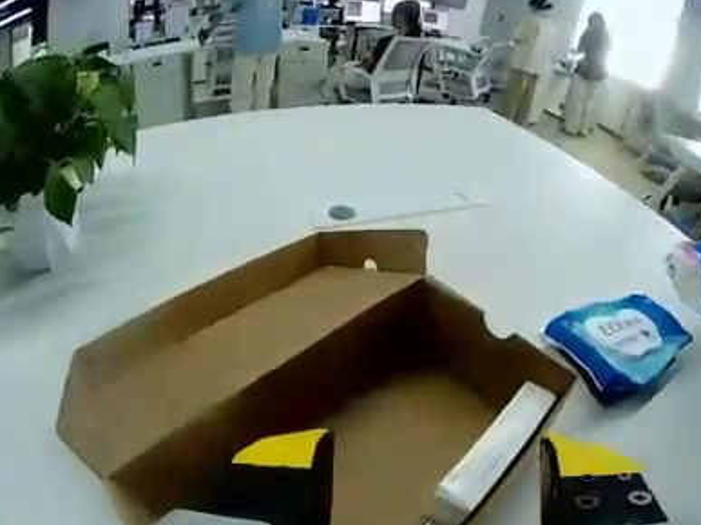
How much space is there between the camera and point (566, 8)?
11.718 feet

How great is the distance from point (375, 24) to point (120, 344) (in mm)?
3177

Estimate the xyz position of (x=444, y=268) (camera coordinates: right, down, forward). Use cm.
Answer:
(11.7, 0.8, 46.7)

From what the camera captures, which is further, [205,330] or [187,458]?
[205,330]

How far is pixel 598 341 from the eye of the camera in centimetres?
31.4

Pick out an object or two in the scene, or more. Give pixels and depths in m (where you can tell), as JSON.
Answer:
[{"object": "brown cardboard shoe box", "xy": [330, 370], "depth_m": 0.273}, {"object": "wipes pack", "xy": [620, 343], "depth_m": 0.311}, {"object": "potted plant", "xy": [22, 152]}]

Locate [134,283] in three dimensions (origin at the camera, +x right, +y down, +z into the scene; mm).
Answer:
(-275, 26, 426)

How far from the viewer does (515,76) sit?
271.9 centimetres

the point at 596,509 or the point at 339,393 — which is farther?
the point at 339,393

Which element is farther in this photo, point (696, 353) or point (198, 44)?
point (198, 44)

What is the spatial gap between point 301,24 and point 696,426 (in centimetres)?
517.6

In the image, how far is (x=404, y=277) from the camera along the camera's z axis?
0.322 metres

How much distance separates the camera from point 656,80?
2868 mm

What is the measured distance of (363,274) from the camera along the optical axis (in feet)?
1.214

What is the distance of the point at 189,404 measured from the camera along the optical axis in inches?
8.78

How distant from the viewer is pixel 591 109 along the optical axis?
3282mm

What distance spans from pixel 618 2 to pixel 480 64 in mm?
2610

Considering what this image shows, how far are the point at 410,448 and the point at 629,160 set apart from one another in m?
3.926
